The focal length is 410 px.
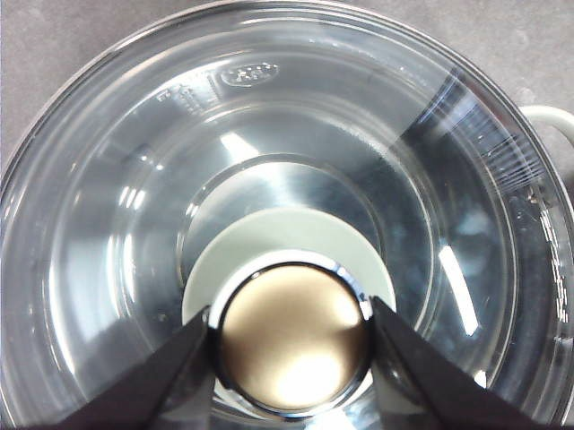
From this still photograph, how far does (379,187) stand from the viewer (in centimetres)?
26.6

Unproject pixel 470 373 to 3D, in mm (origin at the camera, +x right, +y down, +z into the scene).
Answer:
(85, 79, 203)

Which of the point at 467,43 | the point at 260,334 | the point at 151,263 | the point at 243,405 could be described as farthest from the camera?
the point at 467,43

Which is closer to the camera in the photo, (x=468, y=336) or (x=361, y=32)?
(x=361, y=32)

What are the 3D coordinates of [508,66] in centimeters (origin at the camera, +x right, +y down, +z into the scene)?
(15.7, -11.1, 30.7)

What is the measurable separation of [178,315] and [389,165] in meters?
0.163

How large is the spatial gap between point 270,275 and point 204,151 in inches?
5.73

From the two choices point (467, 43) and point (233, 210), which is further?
point (467, 43)

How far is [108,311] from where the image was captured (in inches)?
8.86

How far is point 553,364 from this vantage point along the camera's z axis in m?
0.175

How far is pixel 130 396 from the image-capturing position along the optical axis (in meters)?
0.068

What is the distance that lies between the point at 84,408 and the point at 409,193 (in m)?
0.222

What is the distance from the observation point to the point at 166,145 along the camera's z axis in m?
0.215

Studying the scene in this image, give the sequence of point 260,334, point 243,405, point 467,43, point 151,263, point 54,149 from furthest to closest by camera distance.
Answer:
point 467,43 > point 151,263 > point 54,149 > point 260,334 > point 243,405

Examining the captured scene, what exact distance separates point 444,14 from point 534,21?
6.9 cm

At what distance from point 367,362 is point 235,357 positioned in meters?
0.034

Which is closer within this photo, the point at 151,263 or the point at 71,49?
the point at 151,263

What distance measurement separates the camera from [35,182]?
16.8 cm

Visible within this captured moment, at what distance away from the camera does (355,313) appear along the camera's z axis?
11.0 cm

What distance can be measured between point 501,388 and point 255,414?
0.160 m

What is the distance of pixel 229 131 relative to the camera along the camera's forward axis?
9.20 inches

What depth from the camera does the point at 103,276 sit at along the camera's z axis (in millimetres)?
223

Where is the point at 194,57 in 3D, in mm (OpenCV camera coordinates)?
(-45, -67, 176)
